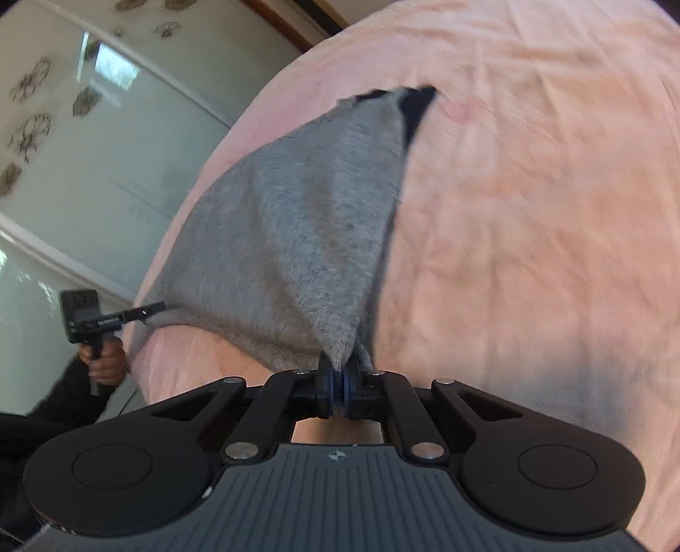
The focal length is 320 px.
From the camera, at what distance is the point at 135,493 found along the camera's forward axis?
3.7 cm

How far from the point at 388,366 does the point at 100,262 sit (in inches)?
39.19

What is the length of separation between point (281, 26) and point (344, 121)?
5.144ft

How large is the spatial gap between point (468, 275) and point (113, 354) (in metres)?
0.507

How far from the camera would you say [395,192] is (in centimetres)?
20.3

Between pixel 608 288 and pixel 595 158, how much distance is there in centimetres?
7.0

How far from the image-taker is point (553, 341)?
10.3cm

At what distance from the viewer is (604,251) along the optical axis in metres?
0.097

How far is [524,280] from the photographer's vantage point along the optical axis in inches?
4.78

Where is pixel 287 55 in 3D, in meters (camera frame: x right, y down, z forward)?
(-0.261, -1.183, 1.311)

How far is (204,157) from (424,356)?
1146mm

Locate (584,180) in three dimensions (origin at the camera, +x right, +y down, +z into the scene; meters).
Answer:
(0.116, -0.050, 0.112)

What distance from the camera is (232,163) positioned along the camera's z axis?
1.902 feet

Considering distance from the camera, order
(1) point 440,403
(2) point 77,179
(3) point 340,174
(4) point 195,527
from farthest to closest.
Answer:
(2) point 77,179 → (3) point 340,174 → (1) point 440,403 → (4) point 195,527

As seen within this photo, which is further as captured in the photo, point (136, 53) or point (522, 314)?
point (136, 53)

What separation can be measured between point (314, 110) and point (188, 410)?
17.60 inches

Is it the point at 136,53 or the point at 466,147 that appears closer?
the point at 466,147

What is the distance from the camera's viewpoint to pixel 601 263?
97 mm

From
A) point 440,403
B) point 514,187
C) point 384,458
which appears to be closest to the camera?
point 384,458

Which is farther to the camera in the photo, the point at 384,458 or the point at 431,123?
the point at 431,123

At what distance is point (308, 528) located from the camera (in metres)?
0.037

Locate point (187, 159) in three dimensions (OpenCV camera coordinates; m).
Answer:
(-0.536, -0.452, 0.982)

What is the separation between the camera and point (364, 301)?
0.541ft
